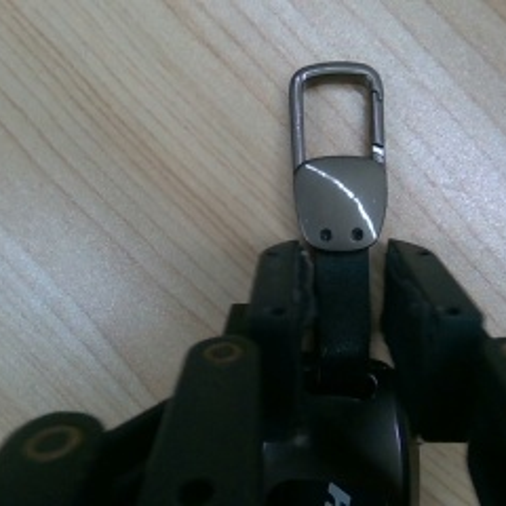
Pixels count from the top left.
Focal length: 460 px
Measured side to side, is the metal clip larger than 4 cm? (yes/no) -> No.
